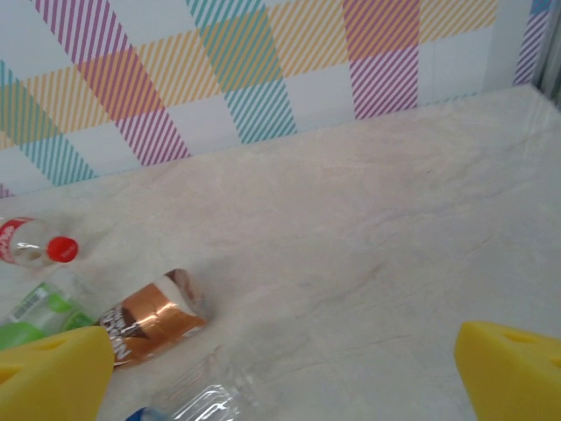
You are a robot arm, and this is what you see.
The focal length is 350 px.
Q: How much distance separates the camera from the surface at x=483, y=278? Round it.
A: The camera is 0.29 m from the surface at x=483, y=278.
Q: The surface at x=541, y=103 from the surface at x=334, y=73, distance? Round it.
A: Roughly 0.25 m in a straight line.
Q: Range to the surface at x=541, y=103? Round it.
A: I'd estimate 0.42 m.
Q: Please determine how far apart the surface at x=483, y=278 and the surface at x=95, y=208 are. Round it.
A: 0.50 m
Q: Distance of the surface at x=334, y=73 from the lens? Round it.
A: The camera is 0.46 m from the surface at x=334, y=73.
